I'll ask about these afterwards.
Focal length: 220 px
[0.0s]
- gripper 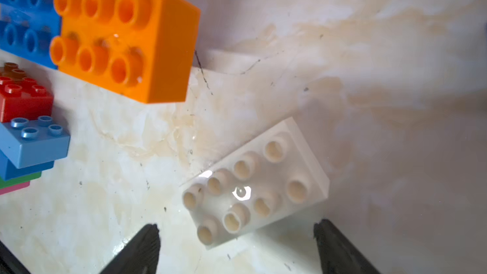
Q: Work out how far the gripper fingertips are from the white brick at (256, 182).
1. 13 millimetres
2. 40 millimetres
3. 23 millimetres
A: 3
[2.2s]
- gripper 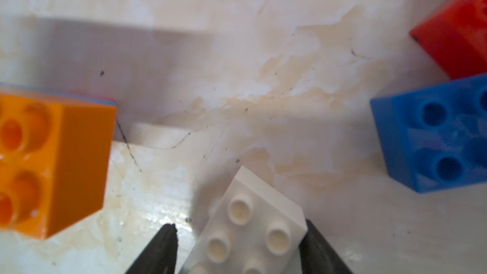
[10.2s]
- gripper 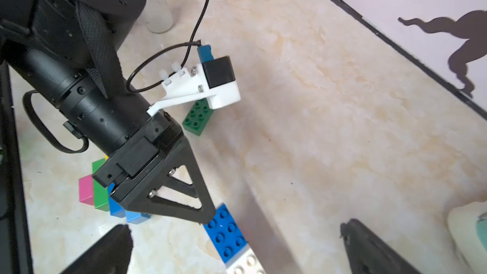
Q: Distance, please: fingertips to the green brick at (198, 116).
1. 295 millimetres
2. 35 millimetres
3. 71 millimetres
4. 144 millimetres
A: 1
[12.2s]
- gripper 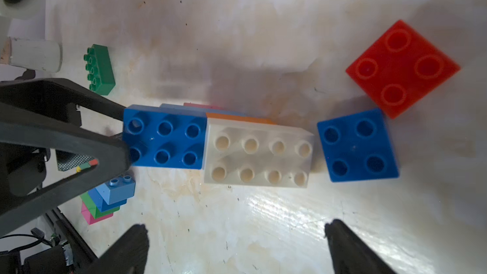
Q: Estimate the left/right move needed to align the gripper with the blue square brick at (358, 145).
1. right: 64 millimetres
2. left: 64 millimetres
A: 1
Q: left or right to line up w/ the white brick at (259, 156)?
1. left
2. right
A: 2
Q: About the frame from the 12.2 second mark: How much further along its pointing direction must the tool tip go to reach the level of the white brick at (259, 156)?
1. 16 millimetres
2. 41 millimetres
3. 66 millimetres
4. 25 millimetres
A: 2
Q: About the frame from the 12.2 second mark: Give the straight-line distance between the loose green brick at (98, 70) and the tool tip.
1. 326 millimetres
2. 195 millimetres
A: 1
